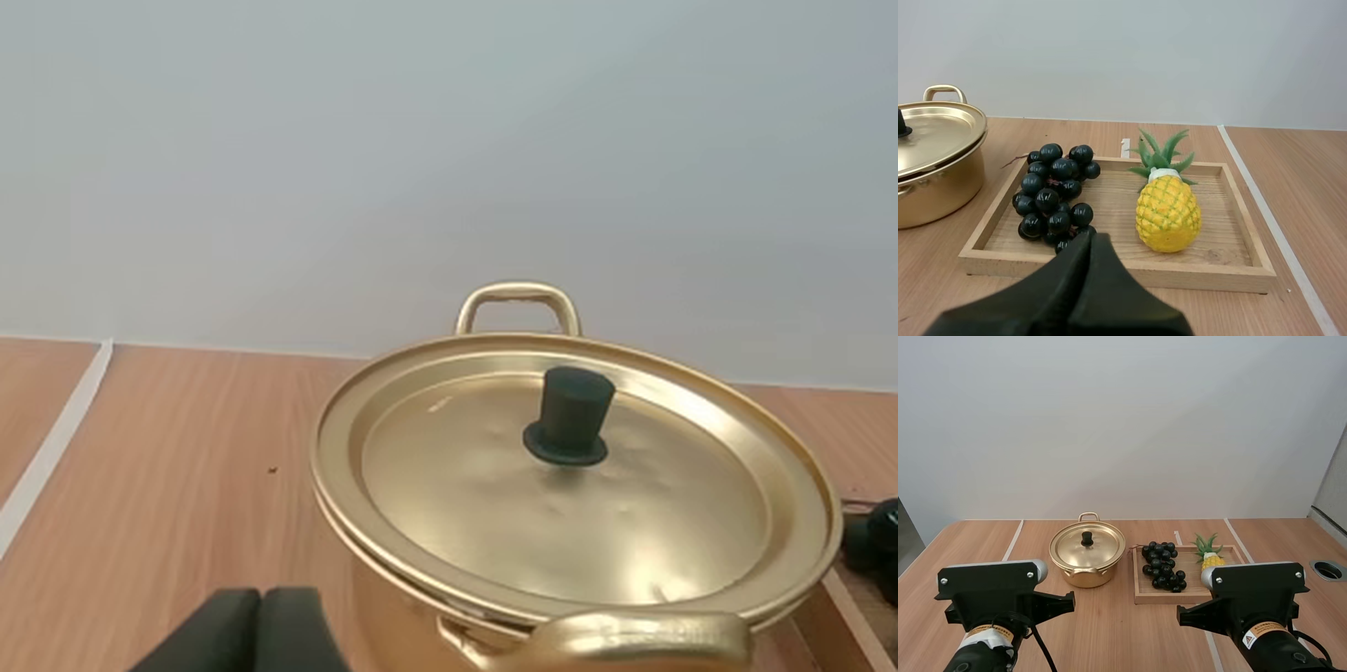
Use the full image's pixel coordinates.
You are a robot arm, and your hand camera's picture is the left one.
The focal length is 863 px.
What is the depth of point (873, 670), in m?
0.283
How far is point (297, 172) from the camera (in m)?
0.447
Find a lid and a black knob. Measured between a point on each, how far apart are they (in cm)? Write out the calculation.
Lid: at (574, 490), depth ≈ 27.1 cm
Black knob: at (572, 414), depth ≈ 27.6 cm
Offset across the image ≈ 2.4 cm
Depth offset = 27.6 − 27.1 = 0.5 cm
Total distance = √(offset across the image² + depth offset²) = √(2.4² + 0.5²) = 2.5 cm
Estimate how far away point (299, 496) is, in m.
0.388
